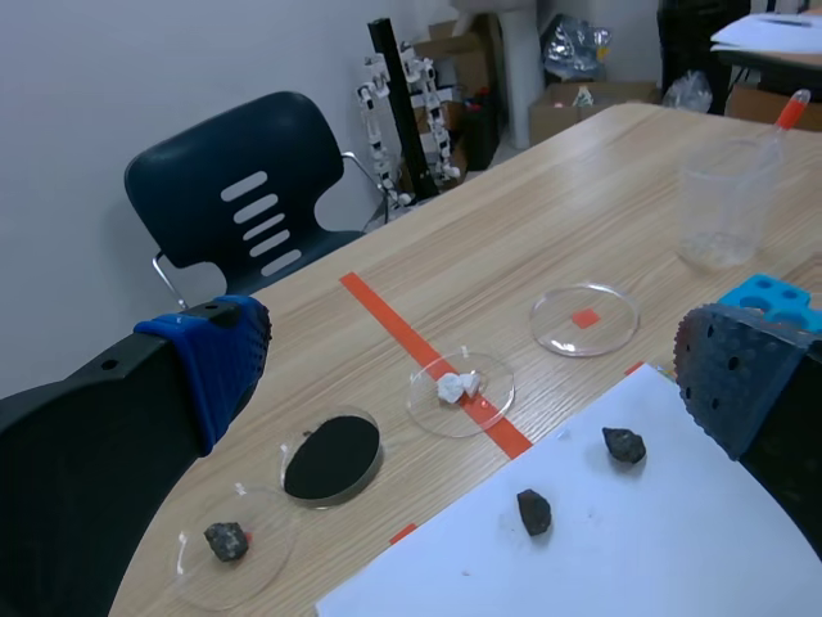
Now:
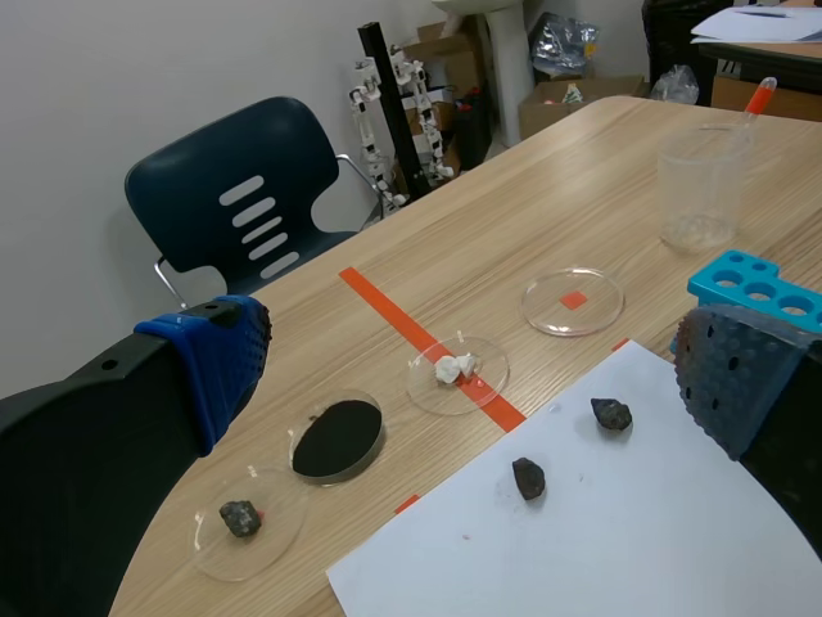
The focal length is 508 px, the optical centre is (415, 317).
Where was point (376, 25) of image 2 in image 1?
[387, 21]
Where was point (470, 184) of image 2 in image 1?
[479, 189]
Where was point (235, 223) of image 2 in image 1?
[237, 219]
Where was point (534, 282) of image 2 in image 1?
[544, 296]
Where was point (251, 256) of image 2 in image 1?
[252, 253]
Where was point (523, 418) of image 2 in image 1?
[529, 444]
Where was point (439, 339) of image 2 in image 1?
[443, 354]
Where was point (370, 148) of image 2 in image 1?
[377, 145]
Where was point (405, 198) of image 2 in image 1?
[410, 198]
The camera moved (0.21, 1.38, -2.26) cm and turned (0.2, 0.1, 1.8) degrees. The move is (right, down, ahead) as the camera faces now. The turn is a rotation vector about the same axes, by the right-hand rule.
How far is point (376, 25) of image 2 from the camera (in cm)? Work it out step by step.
Match in image 1: (387, 21)
Lens distortion: small
Without the rotation = (387, 21) rotated by (-0.2, -0.1, -1.8) degrees = (377, 24)
Disparity in x = 377 - 376 = 1 px, too small to triangulate
Depth: about 179.1 cm
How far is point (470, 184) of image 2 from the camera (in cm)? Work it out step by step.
Match in image 1: (479, 189)
Lens distortion: small
Without the rotation = (479, 189) rotated by (-0.2, -0.1, -1.8) degrees = (474, 189)
Disparity in y = 189 - 184 = 5 px, too small to triangulate
Depth: about 71.7 cm
